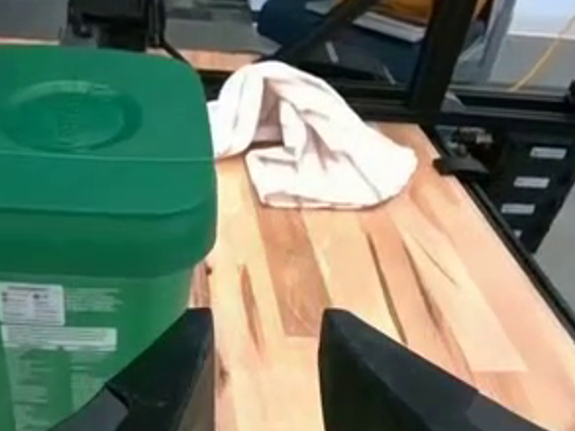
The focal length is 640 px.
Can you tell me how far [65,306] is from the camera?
23.5 cm

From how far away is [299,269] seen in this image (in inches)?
22.24

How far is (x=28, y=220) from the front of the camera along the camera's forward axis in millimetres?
213

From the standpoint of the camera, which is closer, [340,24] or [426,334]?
[426,334]

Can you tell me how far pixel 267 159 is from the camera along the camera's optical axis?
2.199 feet

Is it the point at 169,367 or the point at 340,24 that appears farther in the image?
the point at 340,24

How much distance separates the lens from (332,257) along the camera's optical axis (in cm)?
59.1

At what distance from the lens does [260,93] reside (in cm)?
66.7

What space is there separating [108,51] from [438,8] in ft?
1.83

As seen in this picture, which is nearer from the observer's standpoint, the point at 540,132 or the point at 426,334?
the point at 426,334

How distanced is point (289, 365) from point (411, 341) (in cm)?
10.6

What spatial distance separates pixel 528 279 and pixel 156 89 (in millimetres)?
436

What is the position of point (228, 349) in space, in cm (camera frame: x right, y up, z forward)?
(-4.5, -10.0, 46.7)

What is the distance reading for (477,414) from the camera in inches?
2.76

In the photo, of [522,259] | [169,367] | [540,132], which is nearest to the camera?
[169,367]

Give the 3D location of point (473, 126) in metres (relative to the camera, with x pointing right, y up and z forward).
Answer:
(0.239, 0.116, 0.879)

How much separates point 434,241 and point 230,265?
0.21m

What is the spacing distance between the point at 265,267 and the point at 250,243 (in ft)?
0.12

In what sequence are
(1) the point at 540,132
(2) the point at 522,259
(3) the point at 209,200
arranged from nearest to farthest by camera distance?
(3) the point at 209,200
(2) the point at 522,259
(1) the point at 540,132

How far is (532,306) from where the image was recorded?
0.58 meters

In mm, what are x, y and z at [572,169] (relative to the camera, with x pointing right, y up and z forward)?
(377, 61, 920)

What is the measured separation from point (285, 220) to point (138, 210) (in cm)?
40.6

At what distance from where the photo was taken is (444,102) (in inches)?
34.42
